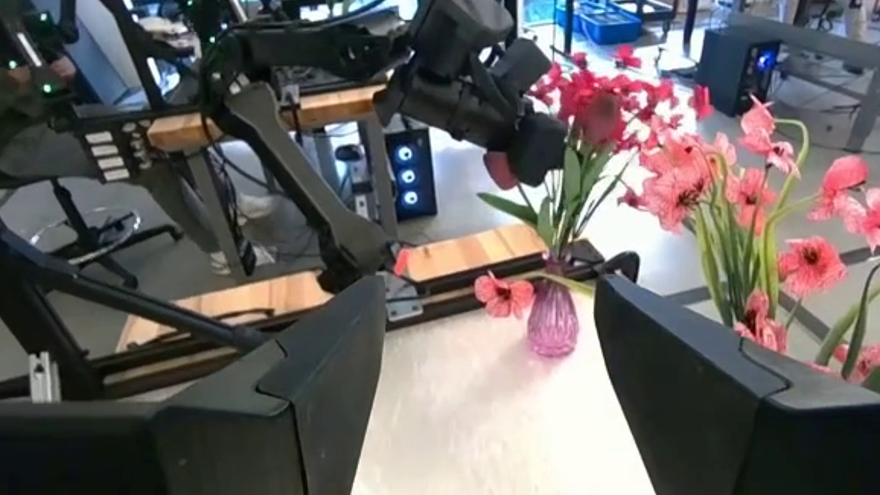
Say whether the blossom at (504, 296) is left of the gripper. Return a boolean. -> false
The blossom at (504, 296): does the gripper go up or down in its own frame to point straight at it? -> down
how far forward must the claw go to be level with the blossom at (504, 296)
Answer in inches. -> 6.8 in
